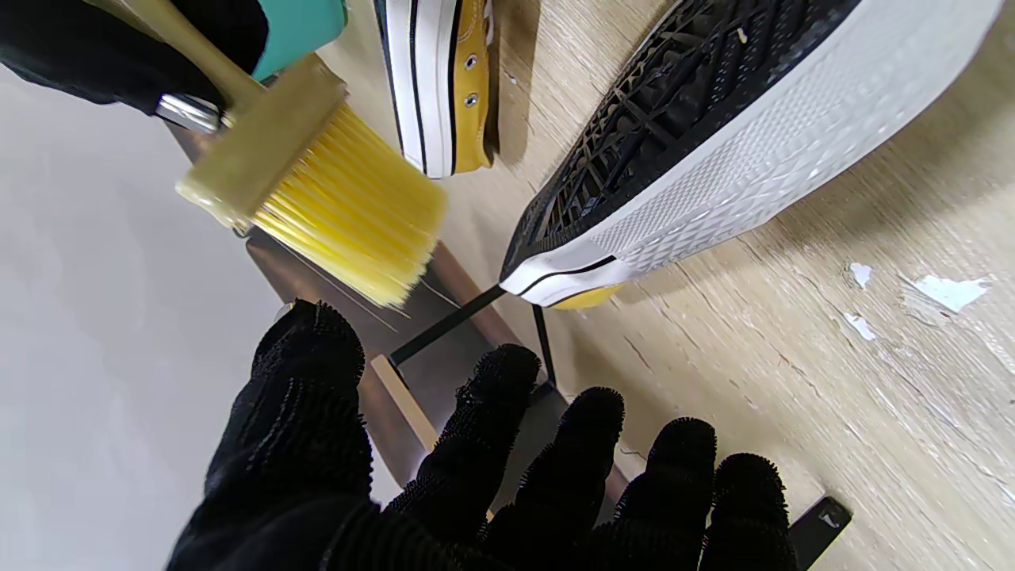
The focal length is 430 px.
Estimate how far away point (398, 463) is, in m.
0.504
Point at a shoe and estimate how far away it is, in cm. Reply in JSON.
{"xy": [434, 30], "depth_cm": 21.3}
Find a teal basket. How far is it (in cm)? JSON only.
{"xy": [304, 34], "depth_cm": 41.5}
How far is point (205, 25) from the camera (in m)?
0.142
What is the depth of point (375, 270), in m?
0.174
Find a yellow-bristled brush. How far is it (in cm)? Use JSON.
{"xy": [301, 175], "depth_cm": 15.3}
